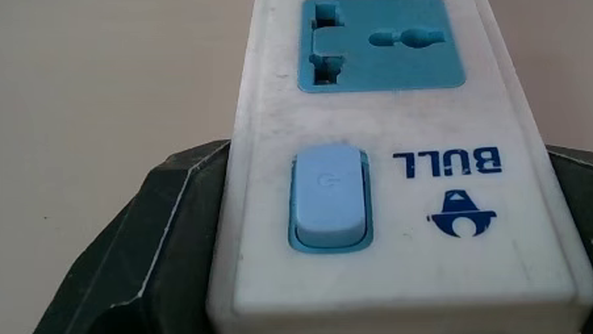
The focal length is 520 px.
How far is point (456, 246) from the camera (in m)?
0.073
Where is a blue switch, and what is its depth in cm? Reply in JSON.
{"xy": [330, 220], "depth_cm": 7.4}
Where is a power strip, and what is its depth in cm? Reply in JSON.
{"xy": [397, 243], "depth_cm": 7.4}
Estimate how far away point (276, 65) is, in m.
0.101
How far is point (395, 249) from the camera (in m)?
0.073
